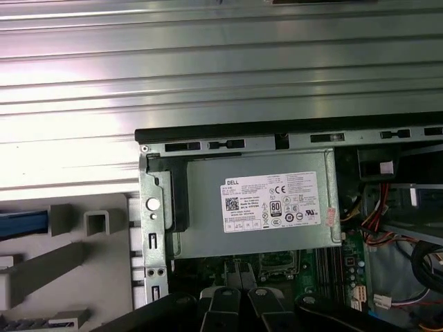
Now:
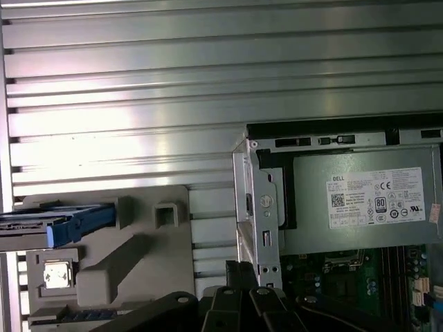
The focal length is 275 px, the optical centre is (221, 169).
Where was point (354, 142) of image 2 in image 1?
[243, 146]
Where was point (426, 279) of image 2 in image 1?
[362, 287]
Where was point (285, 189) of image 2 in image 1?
[173, 192]
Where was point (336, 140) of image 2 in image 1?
[226, 144]
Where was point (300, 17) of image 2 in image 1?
[239, 31]
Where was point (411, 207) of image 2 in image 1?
[306, 211]
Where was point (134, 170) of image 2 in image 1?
[75, 178]
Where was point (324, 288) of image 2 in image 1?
hidden
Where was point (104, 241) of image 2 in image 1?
[43, 249]
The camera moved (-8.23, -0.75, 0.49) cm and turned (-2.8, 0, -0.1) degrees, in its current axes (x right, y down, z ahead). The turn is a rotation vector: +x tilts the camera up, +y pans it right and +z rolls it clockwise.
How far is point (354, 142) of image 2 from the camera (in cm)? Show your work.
Match in image 1: (243, 146)
Lens distortion: small
Corrected for the turn = (243, 146) rotated by (2.8, 0, 0.1) degrees = (243, 132)
Disparity in x = 243 - 354 = -111 px
Pixels from centre = 243 - 221 = 22 px
Depth = (focal length * move right - pixels from centre * move ahead) / disparity = (275 * (-8.23) - 22 * 0.49) / (-111) = (-2263.25 - 10.78) / (-111) = -2274.03 / (-111) = 20.5 cm
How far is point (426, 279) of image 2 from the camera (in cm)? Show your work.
Match in image 1: (362, 287)
Lens distortion: small
Corrected for the turn = (362, 287) rotated by (2.8, 0, 0.1) degrees = (359, 272)
Disparity in x = 359 - 426 = -67 px
Pixels from centre = 359 - 221 = 138 px
Depth = (focal length * move right - pixels from centre * move ahead) / disparity = (275 * (-8.23) - 138 * 0.49) / (-67) = (-2263.25 - 67.62) / (-67) = -2330.87 / (-67) = 34.8 cm
